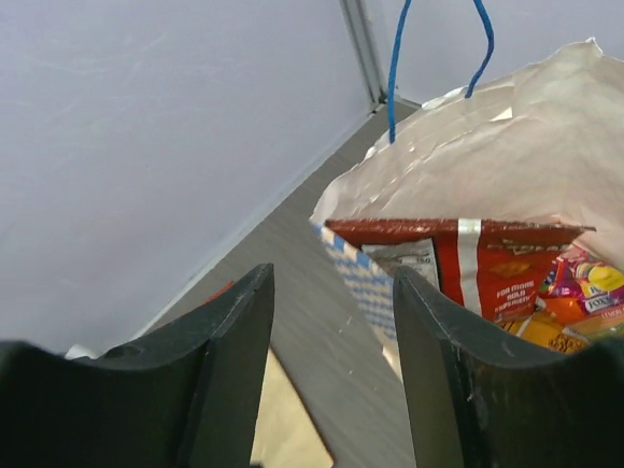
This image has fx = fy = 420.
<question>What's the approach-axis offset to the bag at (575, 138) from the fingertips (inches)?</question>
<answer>9.3 inches</answer>
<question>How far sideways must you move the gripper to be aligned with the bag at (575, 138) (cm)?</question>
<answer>22.8 centimeters to the right</answer>
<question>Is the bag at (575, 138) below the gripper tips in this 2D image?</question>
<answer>no</answer>
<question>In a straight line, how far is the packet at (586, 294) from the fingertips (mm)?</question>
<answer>356 millimeters</answer>
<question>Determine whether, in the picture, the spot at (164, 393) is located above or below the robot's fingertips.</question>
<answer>below</answer>
